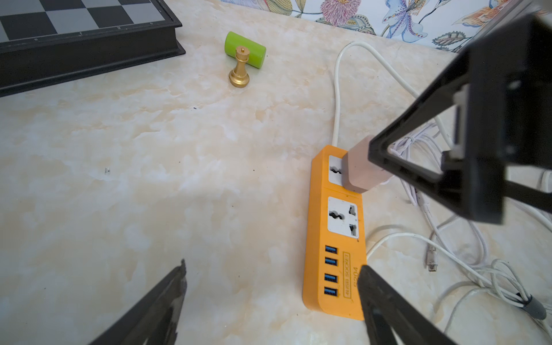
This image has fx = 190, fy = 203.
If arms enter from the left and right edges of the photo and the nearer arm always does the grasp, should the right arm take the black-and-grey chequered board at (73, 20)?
no
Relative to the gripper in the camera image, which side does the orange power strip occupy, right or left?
right
